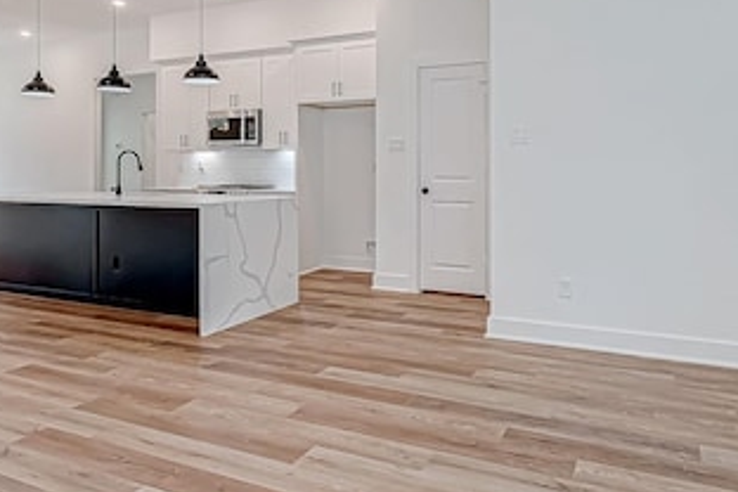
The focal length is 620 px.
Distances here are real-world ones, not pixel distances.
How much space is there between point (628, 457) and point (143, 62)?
7746mm

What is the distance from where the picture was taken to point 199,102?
7.16m

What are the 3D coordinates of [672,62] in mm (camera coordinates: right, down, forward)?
(1803, -1109, 3575)

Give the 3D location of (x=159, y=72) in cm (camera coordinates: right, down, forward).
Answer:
(-262, -221, 745)

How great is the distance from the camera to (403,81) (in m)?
5.59

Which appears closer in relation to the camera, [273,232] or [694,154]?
[694,154]

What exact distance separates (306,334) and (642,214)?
90.2 inches

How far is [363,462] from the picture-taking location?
8.18 feet

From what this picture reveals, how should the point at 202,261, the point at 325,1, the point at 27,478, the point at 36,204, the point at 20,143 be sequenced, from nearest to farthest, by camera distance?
1. the point at 27,478
2. the point at 202,261
3. the point at 36,204
4. the point at 325,1
5. the point at 20,143

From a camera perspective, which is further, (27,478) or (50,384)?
(50,384)

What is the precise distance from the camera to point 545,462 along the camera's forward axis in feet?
8.24

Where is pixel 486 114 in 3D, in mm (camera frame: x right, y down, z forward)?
(1026, -1188, 5335)

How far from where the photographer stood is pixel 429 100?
5.52 meters

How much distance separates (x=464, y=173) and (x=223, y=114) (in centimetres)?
308

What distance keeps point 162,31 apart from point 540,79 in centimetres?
517

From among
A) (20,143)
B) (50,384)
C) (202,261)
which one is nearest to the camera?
(50,384)

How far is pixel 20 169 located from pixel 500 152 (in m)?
8.24

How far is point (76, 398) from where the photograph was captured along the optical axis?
10.2 ft

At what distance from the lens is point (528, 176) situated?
160 inches

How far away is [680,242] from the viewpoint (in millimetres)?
3690

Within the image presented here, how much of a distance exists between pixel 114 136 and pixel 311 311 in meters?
5.50

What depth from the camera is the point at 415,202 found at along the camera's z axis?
5681 mm
